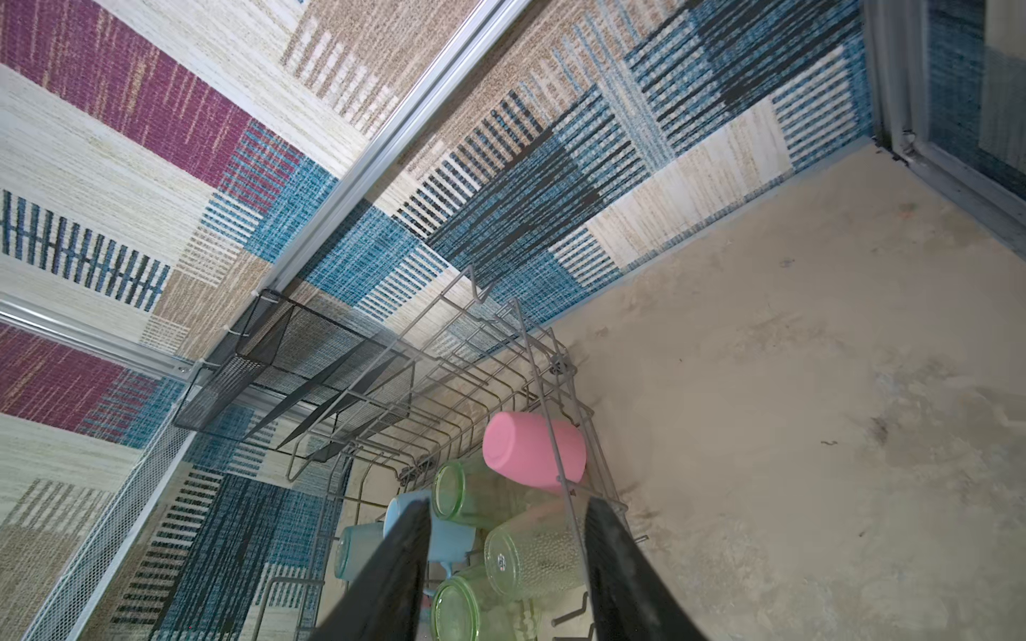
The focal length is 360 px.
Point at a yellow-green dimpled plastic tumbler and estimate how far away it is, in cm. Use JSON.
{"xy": [472, 615], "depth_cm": 32.8}
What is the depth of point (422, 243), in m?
0.582
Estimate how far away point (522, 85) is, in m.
0.419
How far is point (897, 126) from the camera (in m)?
0.415
